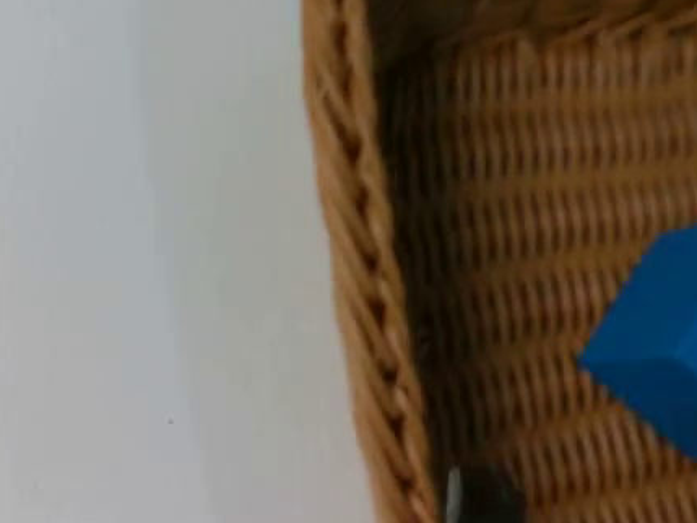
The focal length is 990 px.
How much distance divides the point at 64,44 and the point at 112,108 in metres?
0.02

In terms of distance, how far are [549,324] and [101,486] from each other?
0.14 metres

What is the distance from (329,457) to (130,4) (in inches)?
5.49

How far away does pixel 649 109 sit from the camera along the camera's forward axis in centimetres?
31.6

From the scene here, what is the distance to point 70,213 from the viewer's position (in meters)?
0.27

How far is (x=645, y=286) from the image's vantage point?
0.950ft

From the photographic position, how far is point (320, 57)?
0.729 ft

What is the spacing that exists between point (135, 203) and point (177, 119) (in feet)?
0.09

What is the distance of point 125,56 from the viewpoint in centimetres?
27.8

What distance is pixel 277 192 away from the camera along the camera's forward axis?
0.29m

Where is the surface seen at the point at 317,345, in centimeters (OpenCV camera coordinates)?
(-0.9, 2.4, 28.8)

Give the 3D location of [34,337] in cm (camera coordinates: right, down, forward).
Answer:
(-8.3, 2.0, 26.7)

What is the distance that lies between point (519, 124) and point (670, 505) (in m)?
0.12

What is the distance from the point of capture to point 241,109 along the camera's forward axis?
11.28 inches

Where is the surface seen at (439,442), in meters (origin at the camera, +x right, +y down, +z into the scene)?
(0.026, 0.052, 0.286)

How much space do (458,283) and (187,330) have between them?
79mm

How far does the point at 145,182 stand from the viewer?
0.28 m

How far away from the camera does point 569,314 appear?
0.30m
